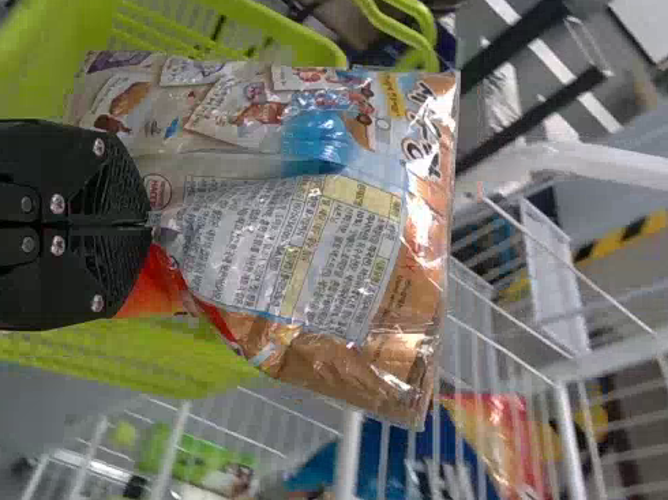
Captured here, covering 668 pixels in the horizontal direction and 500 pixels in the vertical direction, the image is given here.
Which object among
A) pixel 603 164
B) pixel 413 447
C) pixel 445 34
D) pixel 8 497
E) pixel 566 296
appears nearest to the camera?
pixel 603 164

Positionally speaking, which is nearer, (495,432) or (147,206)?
(147,206)

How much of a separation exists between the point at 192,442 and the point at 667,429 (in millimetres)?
933

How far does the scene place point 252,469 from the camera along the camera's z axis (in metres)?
0.788

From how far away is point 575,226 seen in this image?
206.5cm

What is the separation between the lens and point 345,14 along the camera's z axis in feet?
5.719

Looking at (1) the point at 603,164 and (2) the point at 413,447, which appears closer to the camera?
(1) the point at 603,164

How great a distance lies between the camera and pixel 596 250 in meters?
1.969

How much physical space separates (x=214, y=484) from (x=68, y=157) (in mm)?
720

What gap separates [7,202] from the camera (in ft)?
0.362

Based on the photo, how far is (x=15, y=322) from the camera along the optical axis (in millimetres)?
116

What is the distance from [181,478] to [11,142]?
0.711m

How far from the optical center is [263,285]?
0.169 metres

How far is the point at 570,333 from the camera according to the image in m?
1.544

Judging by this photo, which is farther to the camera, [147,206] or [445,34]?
[445,34]

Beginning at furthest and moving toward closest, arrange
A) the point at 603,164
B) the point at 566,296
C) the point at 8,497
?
the point at 566,296 → the point at 8,497 → the point at 603,164

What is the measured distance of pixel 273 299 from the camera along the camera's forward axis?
169 mm

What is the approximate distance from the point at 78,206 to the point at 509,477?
408mm

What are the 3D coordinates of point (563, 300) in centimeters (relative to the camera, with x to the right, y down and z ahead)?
(69.6, 15.2, 164.0)

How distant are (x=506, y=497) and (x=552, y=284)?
4.422ft

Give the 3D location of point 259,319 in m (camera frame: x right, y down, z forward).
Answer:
(-0.023, 0.022, 0.169)

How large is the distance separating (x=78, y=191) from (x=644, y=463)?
1.115 m

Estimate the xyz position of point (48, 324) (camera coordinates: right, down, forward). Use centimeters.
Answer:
(-6.7, 1.8, 12.6)
